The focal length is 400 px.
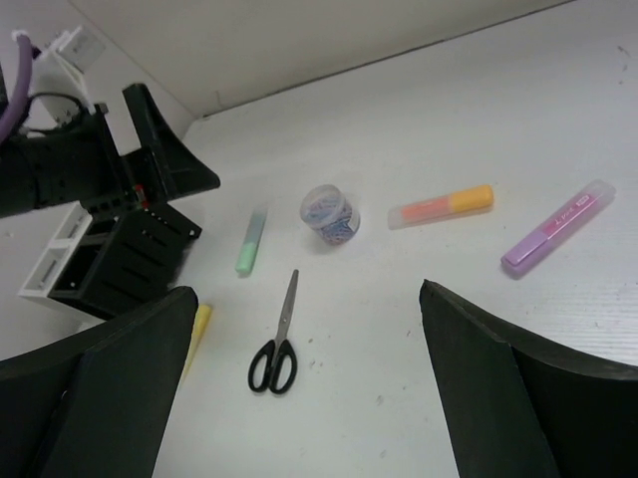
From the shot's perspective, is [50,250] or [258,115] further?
[258,115]

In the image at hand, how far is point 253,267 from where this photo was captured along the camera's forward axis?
0.562 m

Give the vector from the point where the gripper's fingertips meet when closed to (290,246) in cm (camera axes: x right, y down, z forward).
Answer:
(-3.7, -1.3, 39.7)

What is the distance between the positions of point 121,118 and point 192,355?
1.950ft

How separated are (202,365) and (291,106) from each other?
1.612 ft

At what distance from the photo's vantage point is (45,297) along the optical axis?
22.66 inches

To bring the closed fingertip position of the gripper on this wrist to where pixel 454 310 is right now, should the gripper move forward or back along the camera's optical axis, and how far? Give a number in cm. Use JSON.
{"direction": "back", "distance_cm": 3.7}

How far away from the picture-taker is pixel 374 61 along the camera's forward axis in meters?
0.700

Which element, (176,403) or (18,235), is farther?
(18,235)

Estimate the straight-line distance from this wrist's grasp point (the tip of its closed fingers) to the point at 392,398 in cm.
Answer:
26.3

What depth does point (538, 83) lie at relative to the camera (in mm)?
467

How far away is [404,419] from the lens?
13.85 inches

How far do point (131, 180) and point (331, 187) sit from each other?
0.229 m

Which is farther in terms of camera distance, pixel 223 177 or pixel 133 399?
pixel 223 177

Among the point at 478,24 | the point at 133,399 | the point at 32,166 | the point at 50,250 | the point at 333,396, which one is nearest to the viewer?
the point at 133,399

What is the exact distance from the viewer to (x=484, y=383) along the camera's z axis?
3.60 inches

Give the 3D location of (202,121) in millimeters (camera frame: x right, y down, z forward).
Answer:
(-278, -282, 923)

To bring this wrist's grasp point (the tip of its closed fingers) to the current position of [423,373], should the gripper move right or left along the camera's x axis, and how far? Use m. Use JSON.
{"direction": "right", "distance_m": 0.100}

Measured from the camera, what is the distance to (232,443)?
0.430 meters

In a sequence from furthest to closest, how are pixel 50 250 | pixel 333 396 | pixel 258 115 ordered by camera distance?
pixel 258 115 > pixel 50 250 > pixel 333 396

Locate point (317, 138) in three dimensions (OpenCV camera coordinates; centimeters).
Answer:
(-0.6, -16.8, 64.5)

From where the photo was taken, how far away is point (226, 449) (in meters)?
0.431

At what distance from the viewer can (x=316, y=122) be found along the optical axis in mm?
671

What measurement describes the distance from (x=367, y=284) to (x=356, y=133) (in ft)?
0.859

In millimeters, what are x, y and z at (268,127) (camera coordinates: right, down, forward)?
(-100, -217, 749)

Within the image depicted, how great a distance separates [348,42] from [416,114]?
0.772 ft

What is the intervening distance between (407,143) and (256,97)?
0.473m
